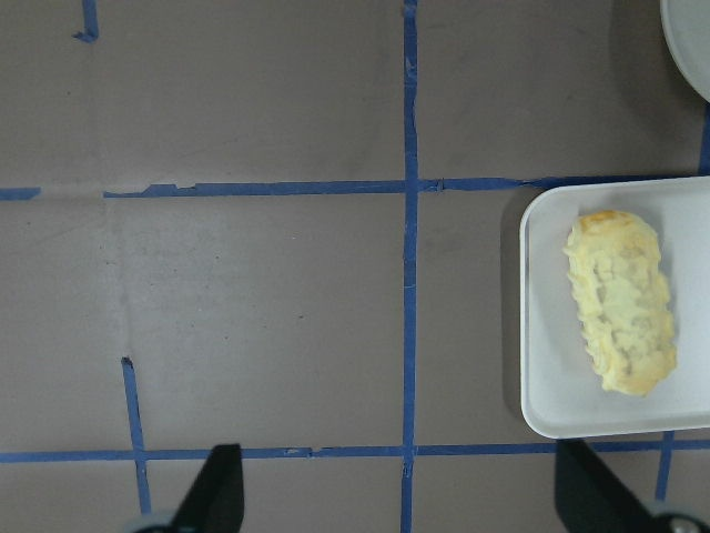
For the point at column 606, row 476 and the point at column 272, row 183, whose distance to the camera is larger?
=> the point at column 272, row 183
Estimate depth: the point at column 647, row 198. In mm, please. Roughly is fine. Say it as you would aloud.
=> four hundred nineteen millimetres
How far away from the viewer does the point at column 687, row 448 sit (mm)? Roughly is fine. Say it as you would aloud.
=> four hundred seventy-three millimetres
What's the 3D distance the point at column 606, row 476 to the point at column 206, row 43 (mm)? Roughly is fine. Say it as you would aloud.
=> three hundred ninety-one millimetres
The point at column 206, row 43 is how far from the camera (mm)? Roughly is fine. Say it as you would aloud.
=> three hundred ninety-four millimetres
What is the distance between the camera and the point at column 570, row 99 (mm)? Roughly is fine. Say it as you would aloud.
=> four hundred four millimetres
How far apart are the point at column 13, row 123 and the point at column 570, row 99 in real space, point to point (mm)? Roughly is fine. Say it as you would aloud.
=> four hundred forty millimetres
